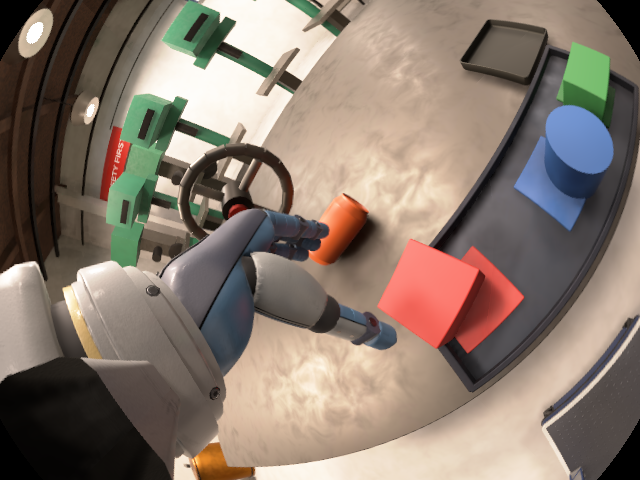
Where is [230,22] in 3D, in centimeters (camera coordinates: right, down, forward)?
(-90.1, -219.0, 131.4)

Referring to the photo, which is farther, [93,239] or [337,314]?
[93,239]

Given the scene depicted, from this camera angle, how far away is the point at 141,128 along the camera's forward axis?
1.386 meters

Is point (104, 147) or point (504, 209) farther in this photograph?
point (104, 147)

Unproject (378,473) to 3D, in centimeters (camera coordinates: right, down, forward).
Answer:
(38.0, 151.6, 81.7)

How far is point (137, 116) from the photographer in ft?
4.293

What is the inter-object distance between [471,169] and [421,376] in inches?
11.47

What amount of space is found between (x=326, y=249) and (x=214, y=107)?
4.877 m

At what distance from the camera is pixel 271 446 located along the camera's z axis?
406 millimetres

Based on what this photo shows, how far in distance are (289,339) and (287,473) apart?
234.8 cm

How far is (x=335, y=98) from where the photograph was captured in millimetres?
561

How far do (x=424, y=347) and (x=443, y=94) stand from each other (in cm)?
41.7

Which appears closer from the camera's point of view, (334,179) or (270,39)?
(334,179)

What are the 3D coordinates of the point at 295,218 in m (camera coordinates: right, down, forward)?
(-0.016, -0.014, 0.147)

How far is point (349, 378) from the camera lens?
31.7cm

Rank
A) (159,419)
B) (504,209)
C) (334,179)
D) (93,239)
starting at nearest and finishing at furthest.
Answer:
(159,419) < (504,209) < (334,179) < (93,239)

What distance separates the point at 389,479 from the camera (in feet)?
2.451

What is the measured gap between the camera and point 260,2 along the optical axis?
2481 mm

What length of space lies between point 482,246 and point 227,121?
5.077 metres

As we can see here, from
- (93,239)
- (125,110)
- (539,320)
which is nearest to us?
(539,320)

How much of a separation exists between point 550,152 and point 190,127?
2.709 meters

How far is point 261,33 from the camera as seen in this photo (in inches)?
118.29

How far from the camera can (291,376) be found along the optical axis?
1.385 feet
